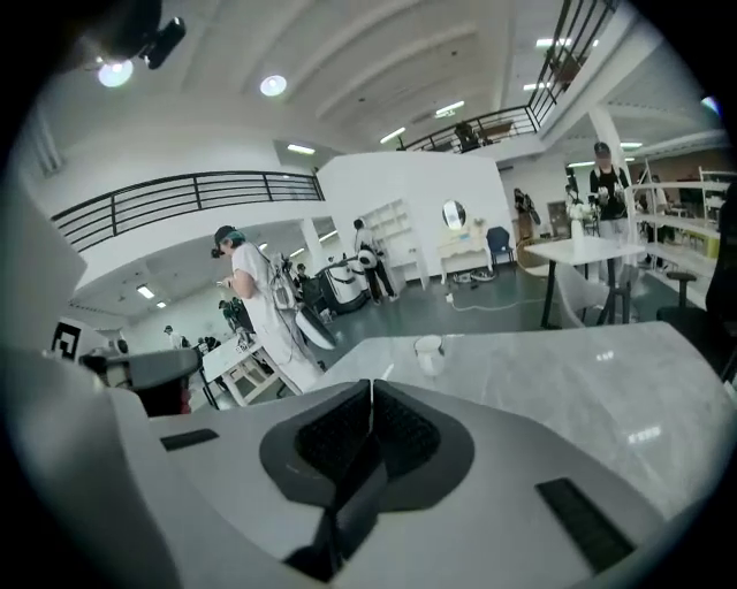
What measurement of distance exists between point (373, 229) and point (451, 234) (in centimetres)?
179.7

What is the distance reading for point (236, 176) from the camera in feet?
8.626

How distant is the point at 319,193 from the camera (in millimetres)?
4412

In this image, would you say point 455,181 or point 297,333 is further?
point 455,181

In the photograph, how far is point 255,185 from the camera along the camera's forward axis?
2977mm

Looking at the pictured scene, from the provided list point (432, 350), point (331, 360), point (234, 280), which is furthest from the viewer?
point (331, 360)

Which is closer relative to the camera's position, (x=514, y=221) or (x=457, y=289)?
(x=457, y=289)

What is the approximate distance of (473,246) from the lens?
9.412 feet

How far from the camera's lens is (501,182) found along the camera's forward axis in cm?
245.4

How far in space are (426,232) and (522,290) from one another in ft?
7.202

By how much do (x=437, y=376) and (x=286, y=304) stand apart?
105.2 cm

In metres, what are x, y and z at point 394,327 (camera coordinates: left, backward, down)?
(-0.327, -2.504, 0.454)

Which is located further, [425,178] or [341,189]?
[341,189]

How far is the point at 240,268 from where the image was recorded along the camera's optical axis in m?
0.951

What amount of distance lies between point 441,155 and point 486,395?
4.025m

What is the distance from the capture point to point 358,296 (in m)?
3.904

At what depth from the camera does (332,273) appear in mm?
3534

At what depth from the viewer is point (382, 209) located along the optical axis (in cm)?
373.0

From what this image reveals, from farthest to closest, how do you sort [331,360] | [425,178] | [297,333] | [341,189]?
[341,189] → [425,178] → [331,360] → [297,333]

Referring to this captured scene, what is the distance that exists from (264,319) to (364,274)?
3.092m

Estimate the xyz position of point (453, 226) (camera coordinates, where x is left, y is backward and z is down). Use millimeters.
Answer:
(-1647, -3203, -1432)

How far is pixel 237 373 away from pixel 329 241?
18.731 feet

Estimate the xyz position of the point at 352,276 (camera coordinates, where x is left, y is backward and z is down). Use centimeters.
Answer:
(42.7, -385.1, -44.2)
